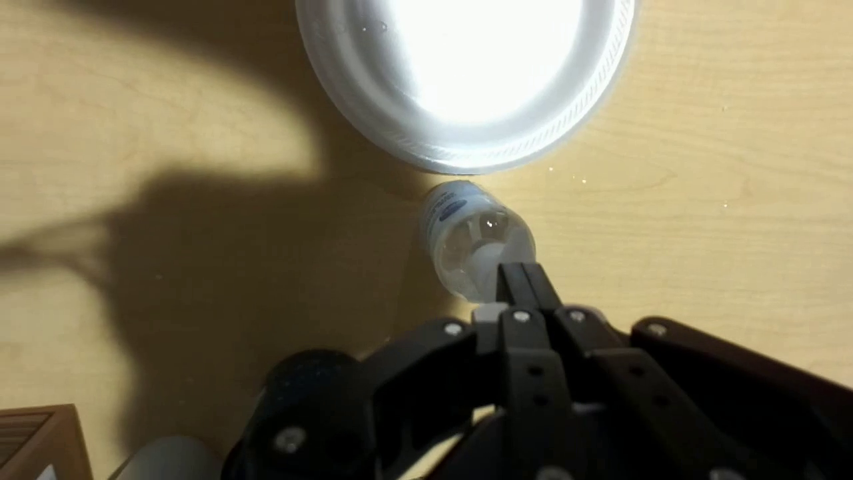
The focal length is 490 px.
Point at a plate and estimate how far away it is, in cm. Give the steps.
Location: (346, 87)
Opposite edges: (324, 87), (610, 87)
Size in pixels = 610 - 324 = 286 px
Real size: about 19.6 cm
Depth = focal length * real size / size in pixels = 490 * 19.6 / 286 = 33.6 cm
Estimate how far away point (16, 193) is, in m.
0.32
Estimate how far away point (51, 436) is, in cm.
33.7
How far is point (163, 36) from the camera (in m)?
0.30
